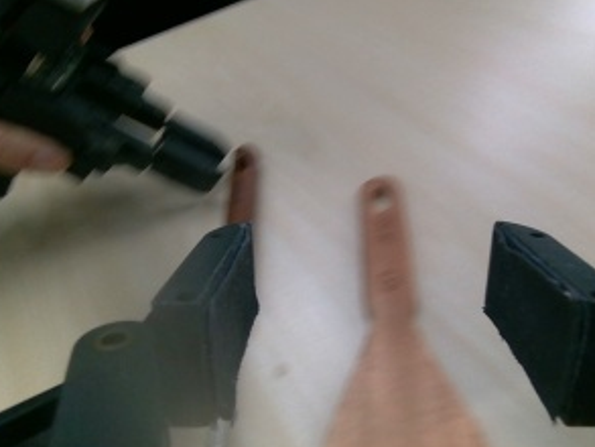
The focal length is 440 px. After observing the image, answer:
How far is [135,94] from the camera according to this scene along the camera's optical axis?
0.271 meters

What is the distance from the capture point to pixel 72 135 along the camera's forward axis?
218 mm

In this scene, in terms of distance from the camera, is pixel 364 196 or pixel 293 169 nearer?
pixel 364 196

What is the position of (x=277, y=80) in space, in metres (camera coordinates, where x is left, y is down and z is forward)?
(0.016, -0.120, 0.371)

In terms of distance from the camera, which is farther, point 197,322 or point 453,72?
point 453,72

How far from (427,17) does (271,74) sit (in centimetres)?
15.9

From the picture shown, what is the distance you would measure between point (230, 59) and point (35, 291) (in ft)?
0.850

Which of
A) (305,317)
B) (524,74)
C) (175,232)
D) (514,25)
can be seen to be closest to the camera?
(305,317)

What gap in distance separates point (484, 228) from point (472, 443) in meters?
0.111

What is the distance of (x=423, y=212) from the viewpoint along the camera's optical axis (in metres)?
0.244

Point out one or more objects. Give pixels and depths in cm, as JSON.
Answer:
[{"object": "wooden spatula", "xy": [392, 368], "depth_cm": 18.5}]

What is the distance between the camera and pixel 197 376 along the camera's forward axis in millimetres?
72

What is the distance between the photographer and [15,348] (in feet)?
0.766

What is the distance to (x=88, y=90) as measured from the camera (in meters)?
0.259

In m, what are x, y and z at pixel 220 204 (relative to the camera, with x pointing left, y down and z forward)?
(0.047, -0.012, 0.279)

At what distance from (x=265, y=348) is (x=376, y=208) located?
3.90 inches

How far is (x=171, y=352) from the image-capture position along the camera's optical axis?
0.235 feet

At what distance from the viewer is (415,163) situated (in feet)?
0.892
